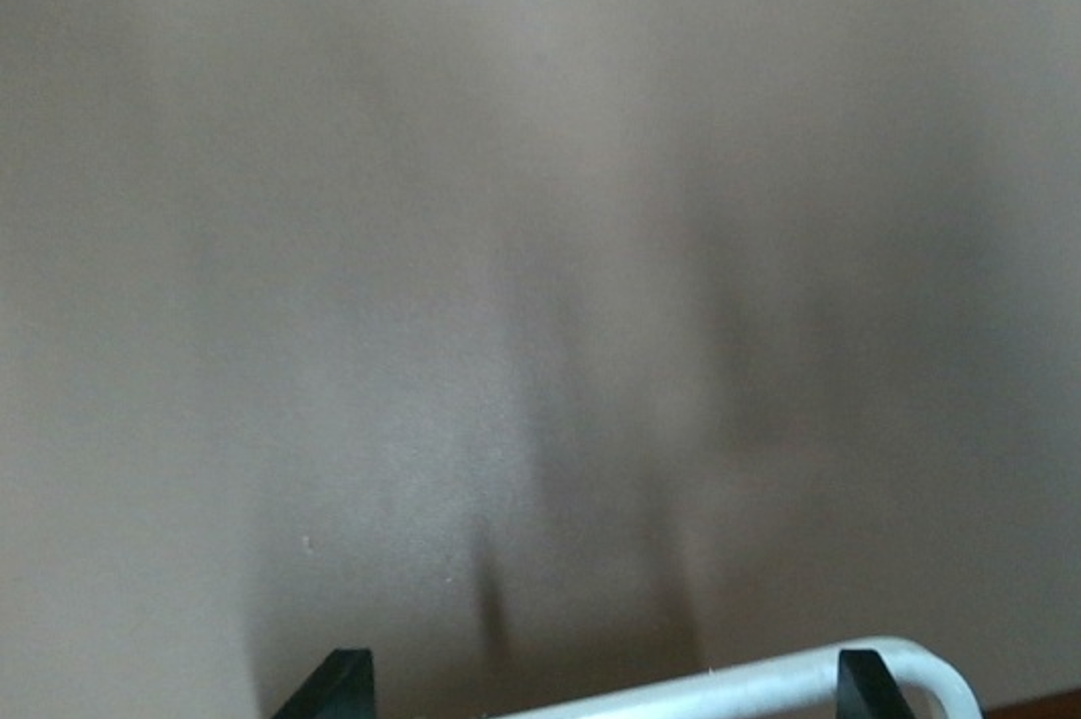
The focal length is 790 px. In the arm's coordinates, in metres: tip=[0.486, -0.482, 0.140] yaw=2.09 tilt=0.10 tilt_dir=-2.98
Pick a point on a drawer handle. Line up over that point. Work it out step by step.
Drawer handle: at (651, 715)
Spot straight below the gripper: (617, 534)
Gap right in the picture ~ 0.009 m
Gap up in the picture ~ -0.016 m
Picture right, in the arm's axes = (cos(yaw), sin(yaw)) = (cos(2.09), sin(2.09)) = (-0.496, 0.868)
Picture up, in the arm's axes = (-sin(yaw), cos(yaw)) = (-0.868, -0.496)
Move = gap right * picture right + gap up * picture up = 0.009 * (-0.496, 0.868) + (-0.016) * (-0.868, -0.496) = (0.009, 0.016) m
New position = tip + move = (0.486, -0.482) + (0.009, 0.016) = (0.495, -0.466) m
Distance to move = sqrt(0.009**2 + 0.016**2) = 0.018 m
Lined up before the move (within 0.02 m)? 0.018 < 0.02, so yes
